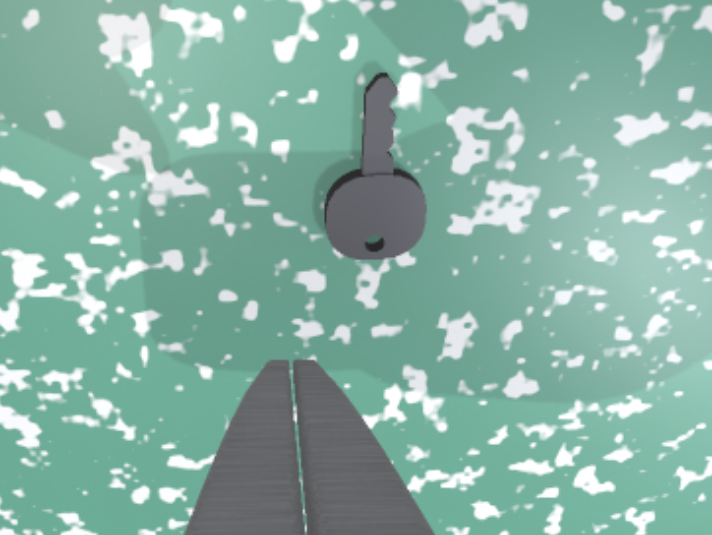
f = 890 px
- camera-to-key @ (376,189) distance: 173 mm.
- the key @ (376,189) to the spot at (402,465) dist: 80 mm.
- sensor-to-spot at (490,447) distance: 223 mm.
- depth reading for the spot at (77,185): 167 mm.
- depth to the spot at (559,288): 197 mm.
